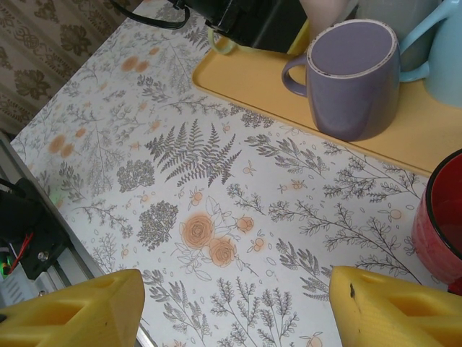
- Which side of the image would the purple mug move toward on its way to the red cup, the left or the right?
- Right
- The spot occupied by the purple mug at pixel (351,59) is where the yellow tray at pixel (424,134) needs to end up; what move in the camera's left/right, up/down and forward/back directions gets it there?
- Left by 8 cm, up by 6 cm, back by 3 cm
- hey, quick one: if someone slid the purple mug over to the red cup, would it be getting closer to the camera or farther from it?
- Closer
